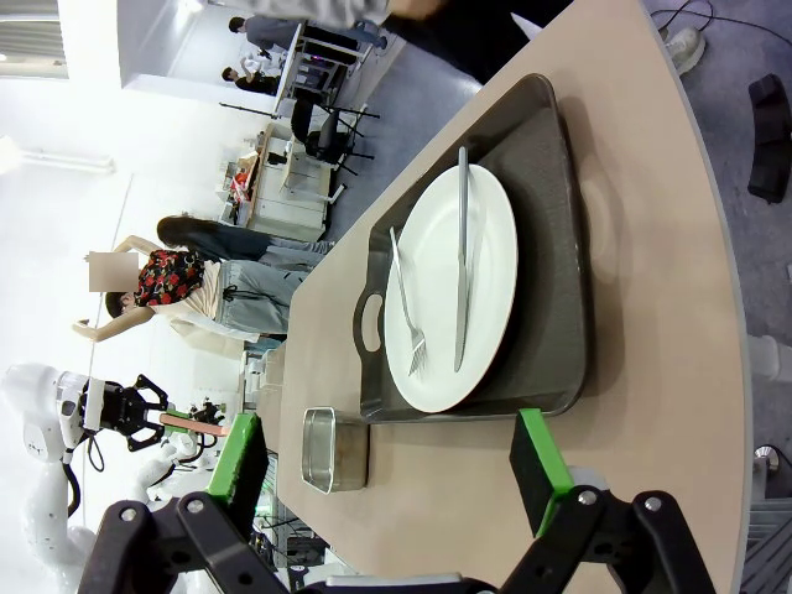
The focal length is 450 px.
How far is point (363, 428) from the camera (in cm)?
62.2
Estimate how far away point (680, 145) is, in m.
0.239
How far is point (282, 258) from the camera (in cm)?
444.6
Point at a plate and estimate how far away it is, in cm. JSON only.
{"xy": [488, 223], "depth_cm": 40.3}
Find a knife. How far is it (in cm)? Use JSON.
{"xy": [462, 261], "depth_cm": 42.5}
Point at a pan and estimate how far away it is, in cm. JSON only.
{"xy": [334, 448], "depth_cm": 58.4}
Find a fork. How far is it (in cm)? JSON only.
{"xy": [406, 309], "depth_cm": 52.3}
